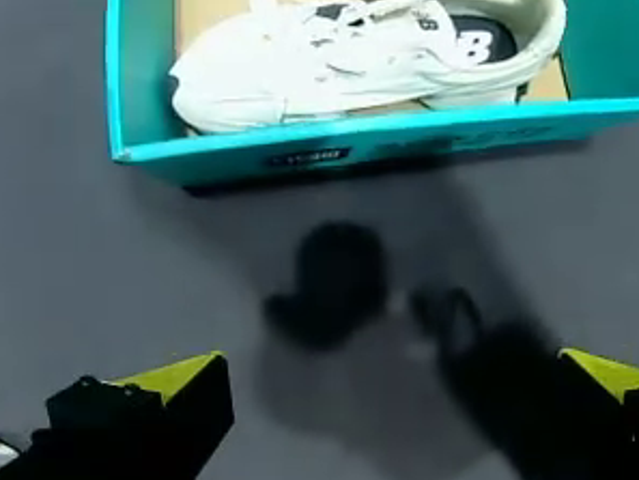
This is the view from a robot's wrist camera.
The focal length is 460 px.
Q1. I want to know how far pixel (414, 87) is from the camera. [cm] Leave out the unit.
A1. 27.7

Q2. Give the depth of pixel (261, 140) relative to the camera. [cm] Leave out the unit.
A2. 22.7

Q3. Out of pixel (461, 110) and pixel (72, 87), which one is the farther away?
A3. pixel (72, 87)

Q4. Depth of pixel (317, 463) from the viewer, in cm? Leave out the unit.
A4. 37.5

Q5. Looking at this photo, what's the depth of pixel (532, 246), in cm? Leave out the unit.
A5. 37.6

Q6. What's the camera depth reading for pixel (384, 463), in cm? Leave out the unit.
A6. 37.7

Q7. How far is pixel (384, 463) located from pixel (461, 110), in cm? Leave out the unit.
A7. 31.2

